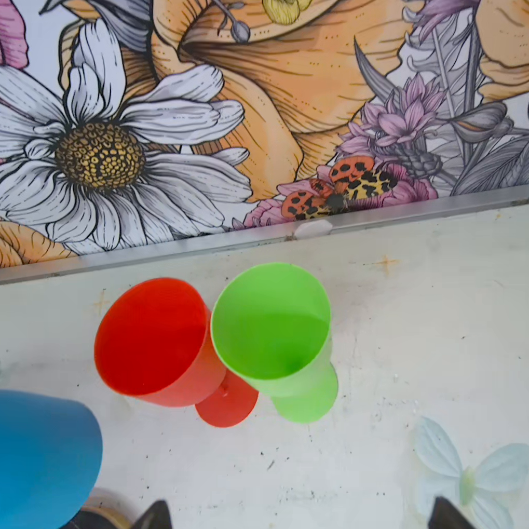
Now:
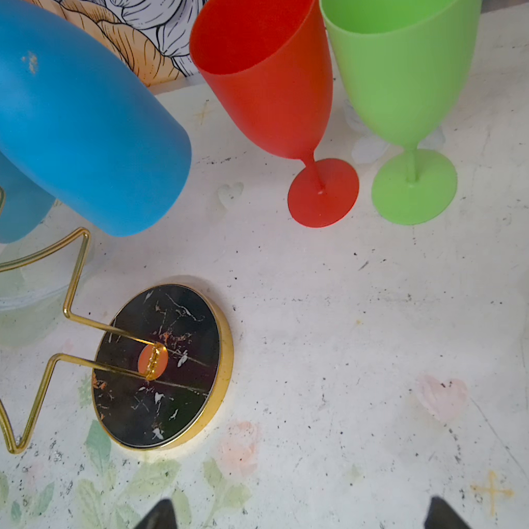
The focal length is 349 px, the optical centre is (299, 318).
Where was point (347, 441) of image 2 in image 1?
out of view
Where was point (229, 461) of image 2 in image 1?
out of view
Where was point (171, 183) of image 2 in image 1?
[83, 490]
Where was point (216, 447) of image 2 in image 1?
out of view
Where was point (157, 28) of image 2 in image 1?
[49, 224]
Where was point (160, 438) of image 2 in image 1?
out of view
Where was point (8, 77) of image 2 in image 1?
out of view
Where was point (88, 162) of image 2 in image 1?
out of view
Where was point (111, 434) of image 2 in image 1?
out of view
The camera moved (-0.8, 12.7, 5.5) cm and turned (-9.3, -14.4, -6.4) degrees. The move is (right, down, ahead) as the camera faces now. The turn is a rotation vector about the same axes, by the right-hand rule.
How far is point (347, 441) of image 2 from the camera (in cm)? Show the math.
Match in image 1: out of view, so can't triangulate
Depth: about 28.1 cm
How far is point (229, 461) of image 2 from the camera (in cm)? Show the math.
Match in image 1: out of view, so can't triangulate
Depth: about 30.9 cm
